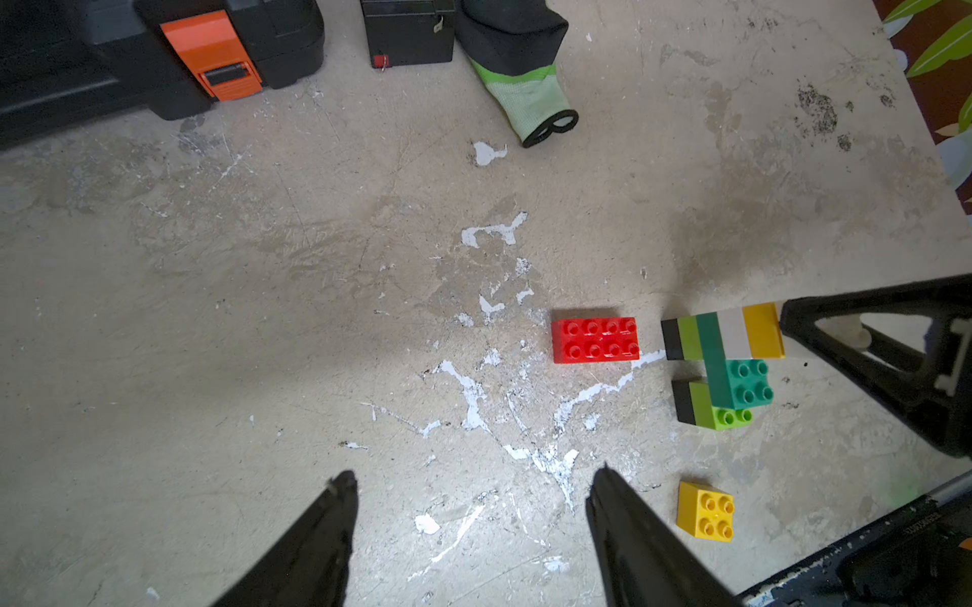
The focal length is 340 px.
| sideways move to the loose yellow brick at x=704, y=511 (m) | right by 0.167 |
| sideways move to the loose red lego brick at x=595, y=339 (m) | right by 0.087 |
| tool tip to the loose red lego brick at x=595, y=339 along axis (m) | 0.158 |
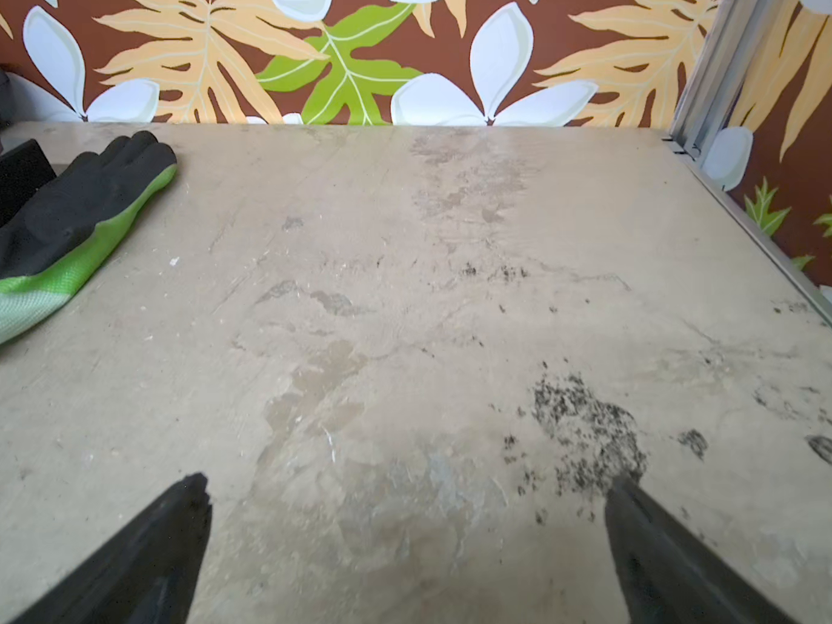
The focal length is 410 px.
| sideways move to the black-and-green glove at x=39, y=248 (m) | left by 0.242 |
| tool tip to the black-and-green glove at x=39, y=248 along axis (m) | 0.186 |
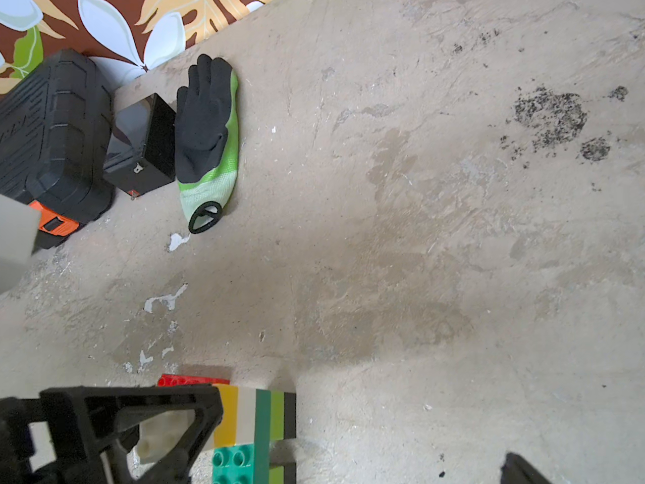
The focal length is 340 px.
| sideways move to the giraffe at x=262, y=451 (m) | left by 0.051 |
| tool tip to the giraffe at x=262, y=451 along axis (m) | 0.093 |
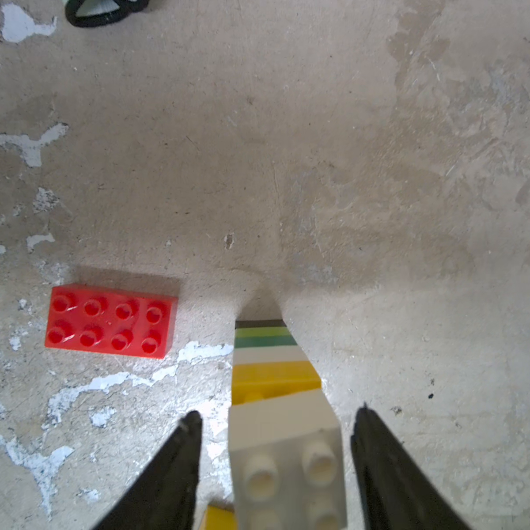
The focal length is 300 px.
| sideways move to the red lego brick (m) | left by 0.097 |
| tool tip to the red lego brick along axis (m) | 0.073 |
